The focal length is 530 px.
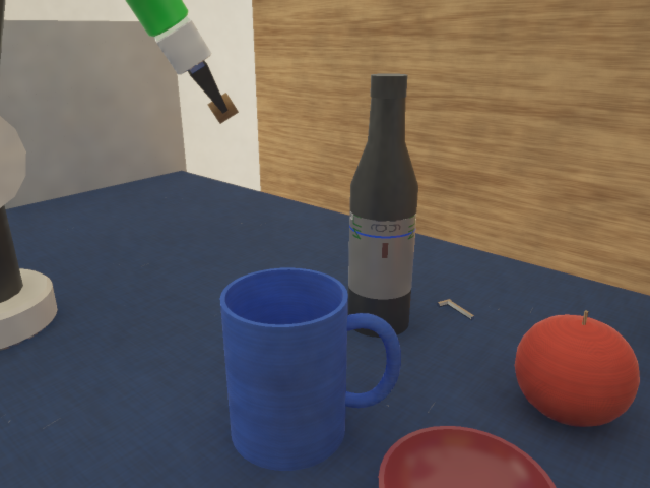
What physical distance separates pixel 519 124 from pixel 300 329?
672 mm

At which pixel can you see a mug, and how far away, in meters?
(294,365), 0.312 meters

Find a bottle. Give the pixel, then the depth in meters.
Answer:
(383, 211), 0.446 meters

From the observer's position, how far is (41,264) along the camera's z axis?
2.105 feet

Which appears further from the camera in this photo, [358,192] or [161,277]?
[161,277]

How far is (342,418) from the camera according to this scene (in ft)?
1.18

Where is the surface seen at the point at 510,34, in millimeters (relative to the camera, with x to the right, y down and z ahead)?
(284, -321, 813)

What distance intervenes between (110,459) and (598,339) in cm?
33.7

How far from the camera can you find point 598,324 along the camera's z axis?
0.37m

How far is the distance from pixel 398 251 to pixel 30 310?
0.34 metres

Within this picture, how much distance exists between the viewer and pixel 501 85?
84.4 cm

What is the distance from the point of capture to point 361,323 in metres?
0.34

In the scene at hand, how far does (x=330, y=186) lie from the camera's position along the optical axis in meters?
1.14

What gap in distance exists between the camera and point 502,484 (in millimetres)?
323

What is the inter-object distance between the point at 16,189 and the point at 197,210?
391 mm

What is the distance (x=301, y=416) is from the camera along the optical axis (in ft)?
1.07

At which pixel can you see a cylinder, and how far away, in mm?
(226, 113), 676 mm

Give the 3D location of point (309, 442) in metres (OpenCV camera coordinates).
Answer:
(-0.010, 0.127, 0.337)

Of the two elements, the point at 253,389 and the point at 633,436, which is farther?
the point at 633,436

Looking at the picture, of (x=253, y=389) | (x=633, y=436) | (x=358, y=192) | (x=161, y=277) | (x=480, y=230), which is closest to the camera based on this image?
(x=253, y=389)
